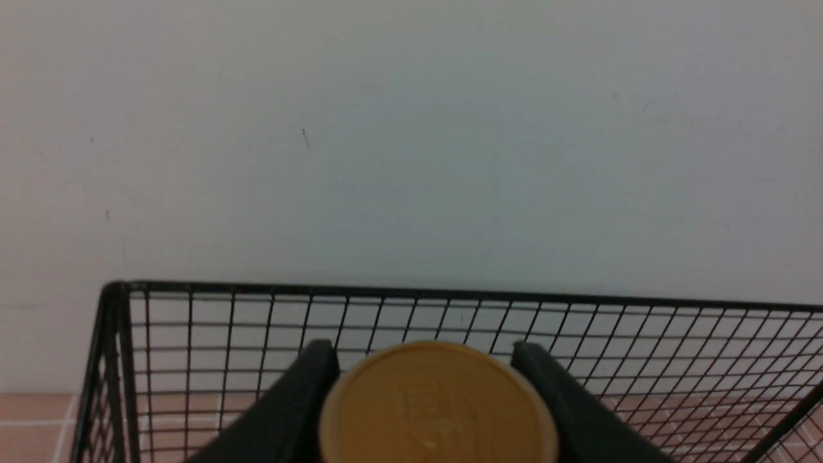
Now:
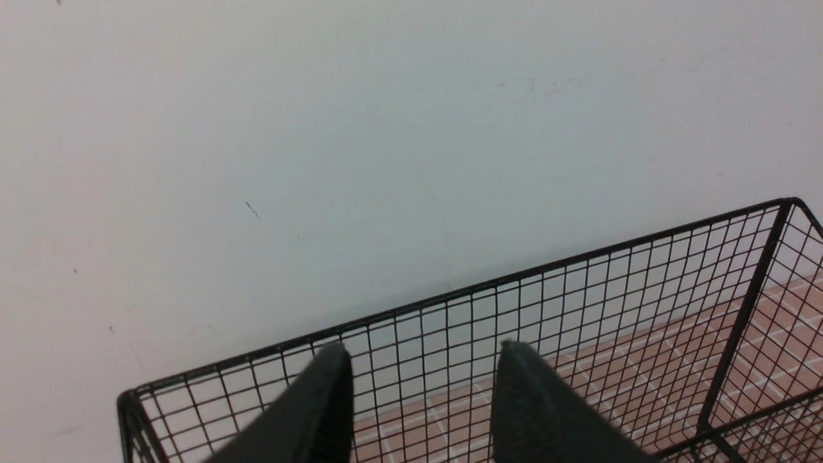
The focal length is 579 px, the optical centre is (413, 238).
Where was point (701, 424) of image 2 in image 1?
out of view
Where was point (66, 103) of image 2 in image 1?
out of view
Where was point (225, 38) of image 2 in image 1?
out of view
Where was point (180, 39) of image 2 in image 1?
out of view
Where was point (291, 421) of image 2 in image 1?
on the gripper
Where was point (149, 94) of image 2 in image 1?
out of view
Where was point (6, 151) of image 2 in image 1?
out of view
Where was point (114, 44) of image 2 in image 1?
out of view
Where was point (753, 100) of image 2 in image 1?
out of view
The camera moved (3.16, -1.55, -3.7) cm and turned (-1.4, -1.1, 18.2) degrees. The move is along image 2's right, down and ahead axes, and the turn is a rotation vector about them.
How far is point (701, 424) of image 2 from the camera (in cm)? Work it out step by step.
Same point in image 1: out of view, so can't triangulate
Depth ≈ 50.0 cm
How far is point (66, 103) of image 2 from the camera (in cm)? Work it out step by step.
Same point in image 1: out of view, so can't triangulate
Depth ≈ 28.2 cm
